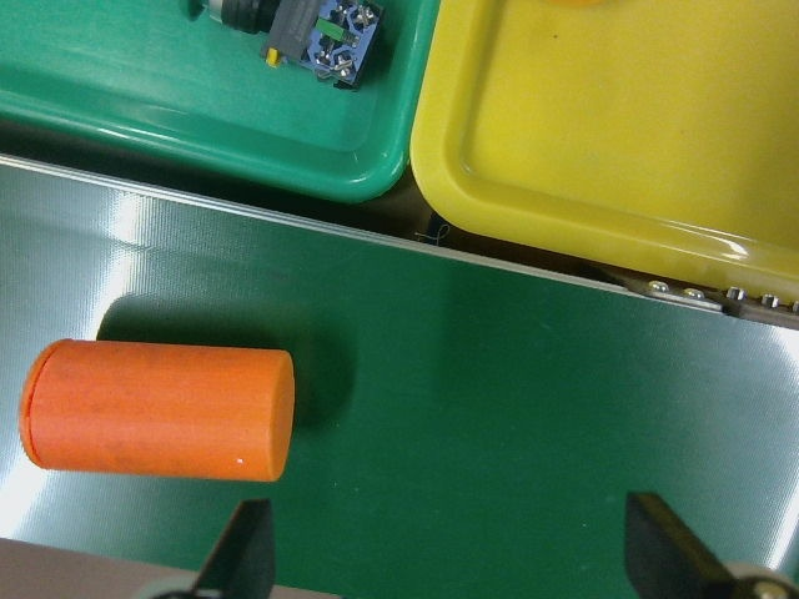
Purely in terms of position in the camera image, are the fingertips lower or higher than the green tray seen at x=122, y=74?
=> lower
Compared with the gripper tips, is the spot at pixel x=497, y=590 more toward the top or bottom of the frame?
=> bottom
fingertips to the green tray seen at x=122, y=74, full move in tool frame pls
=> 137 mm to the left, then 146 mm up, then 114 mm forward
